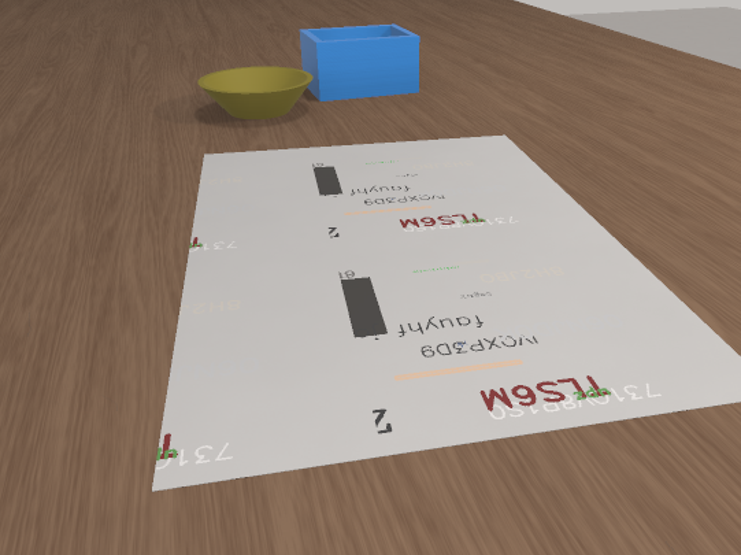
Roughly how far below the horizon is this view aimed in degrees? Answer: approx. 30 degrees
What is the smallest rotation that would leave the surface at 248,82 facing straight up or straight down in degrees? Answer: approx. 51 degrees
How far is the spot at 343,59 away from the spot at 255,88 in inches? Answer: approx. 3.0 in
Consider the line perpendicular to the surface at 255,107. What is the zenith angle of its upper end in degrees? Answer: approx. 50 degrees
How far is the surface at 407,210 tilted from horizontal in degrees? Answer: approx. 0 degrees
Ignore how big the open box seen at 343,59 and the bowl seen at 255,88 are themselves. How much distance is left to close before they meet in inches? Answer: approx. 0.4 in
